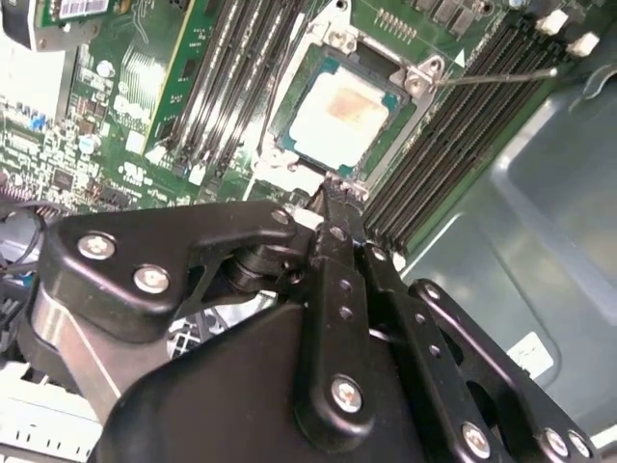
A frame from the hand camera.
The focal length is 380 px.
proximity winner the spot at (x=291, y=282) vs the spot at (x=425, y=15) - the spot at (x=291, y=282)
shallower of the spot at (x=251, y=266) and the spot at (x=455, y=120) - the spot at (x=251, y=266)
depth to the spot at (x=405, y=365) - 8.2cm
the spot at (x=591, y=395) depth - 12.3cm
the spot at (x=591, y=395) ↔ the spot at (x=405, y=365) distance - 8.6cm
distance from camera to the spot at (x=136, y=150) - 22.2cm
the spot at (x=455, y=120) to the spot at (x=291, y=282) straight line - 15.0cm
